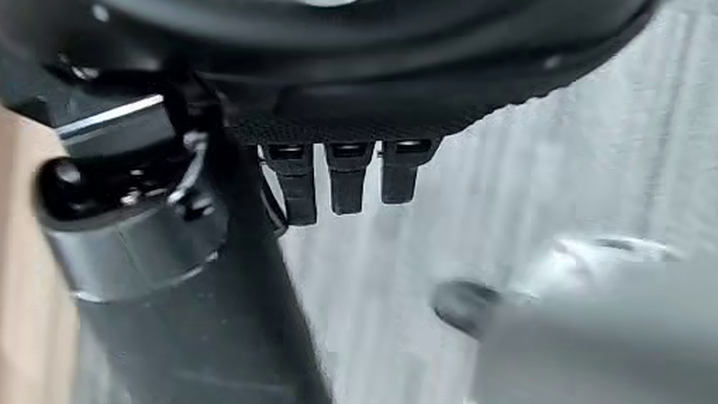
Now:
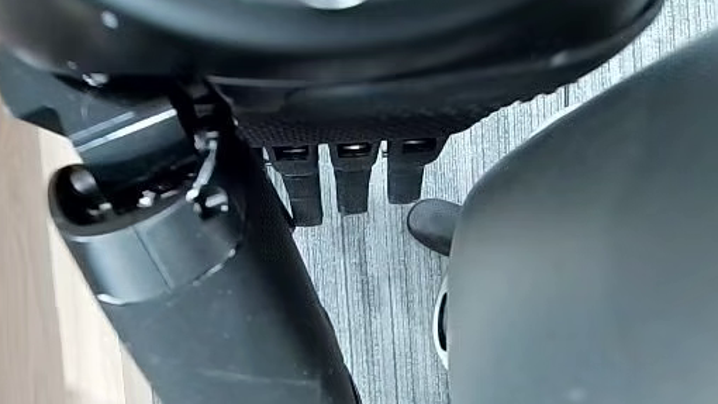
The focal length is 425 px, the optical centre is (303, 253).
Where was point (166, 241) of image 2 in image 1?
moved
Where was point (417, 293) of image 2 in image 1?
hidden
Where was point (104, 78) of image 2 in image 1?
on the gripper
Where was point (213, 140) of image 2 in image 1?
on the gripper
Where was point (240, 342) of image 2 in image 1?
moved
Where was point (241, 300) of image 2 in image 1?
moved
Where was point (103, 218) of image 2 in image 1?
on the gripper
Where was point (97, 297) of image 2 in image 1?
on the gripper
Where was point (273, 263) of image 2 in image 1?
on the gripper
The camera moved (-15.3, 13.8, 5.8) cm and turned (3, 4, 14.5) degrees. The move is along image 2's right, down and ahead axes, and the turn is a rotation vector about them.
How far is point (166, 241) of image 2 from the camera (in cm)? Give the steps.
In image 1: it moved, so can't triangulate
Depth by eye ≈ 6.0 cm
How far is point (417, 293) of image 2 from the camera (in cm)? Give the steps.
In image 1: hidden, so can't triangulate
Depth by eye ≈ 57.5 cm
